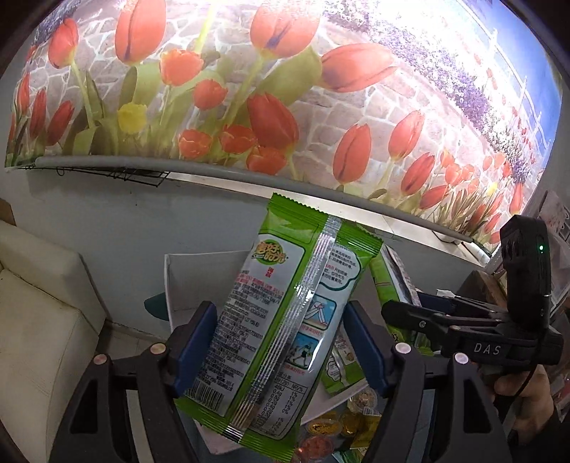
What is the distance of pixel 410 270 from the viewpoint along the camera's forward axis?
1.673 ft

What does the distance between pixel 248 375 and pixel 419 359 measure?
76mm

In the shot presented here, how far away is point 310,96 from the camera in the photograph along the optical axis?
237 millimetres

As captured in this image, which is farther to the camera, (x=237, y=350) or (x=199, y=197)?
(x=199, y=197)

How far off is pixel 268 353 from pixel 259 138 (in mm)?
266

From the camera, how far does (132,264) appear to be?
0.45 m

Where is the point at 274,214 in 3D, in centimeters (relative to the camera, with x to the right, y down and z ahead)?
(-0.4, -1.9, 13.5)

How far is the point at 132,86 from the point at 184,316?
1.102 feet

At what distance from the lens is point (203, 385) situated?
8.8cm

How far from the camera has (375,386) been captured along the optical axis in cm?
6.7

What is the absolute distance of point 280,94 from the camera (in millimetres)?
233

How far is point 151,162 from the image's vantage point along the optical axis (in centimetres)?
25.4

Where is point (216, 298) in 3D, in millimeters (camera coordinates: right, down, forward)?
(-94, 76, 302)

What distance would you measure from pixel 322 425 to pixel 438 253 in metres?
0.51

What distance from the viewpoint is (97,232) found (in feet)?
1.23

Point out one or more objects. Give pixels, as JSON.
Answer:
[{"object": "cream sofa", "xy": [42, 302]}]

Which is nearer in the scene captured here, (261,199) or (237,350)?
(237,350)
